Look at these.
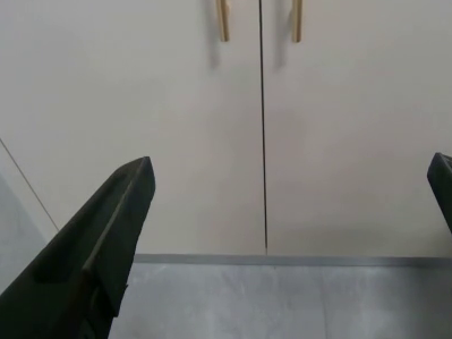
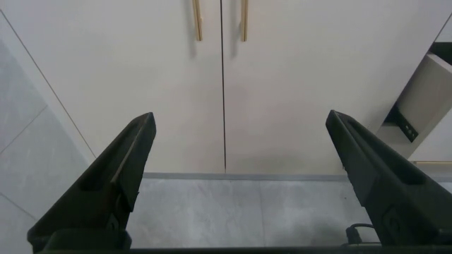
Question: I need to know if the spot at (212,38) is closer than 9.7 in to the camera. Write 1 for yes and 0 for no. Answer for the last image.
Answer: 0

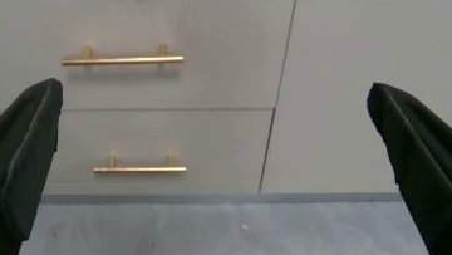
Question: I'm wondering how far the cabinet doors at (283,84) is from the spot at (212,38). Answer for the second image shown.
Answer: ~7.3 in.

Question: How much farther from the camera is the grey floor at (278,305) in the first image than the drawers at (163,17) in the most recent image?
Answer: 10.4 in.

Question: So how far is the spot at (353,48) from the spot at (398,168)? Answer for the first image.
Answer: ~8.5 in.

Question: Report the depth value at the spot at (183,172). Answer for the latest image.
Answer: ~28.9 in.

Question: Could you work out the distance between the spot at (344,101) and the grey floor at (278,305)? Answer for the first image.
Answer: ~18.3 in.

